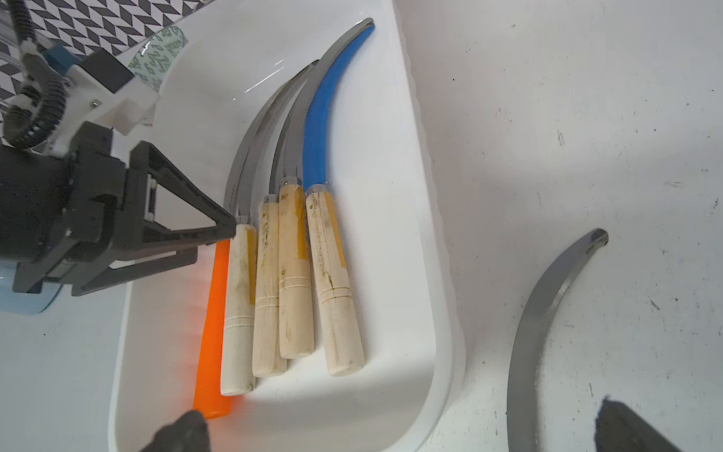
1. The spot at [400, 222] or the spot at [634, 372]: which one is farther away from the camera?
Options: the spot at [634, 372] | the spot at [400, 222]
the spot at [400, 222]
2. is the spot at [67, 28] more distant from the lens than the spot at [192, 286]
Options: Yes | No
Yes
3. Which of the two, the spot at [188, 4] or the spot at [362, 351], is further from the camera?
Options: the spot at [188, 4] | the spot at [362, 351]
the spot at [188, 4]
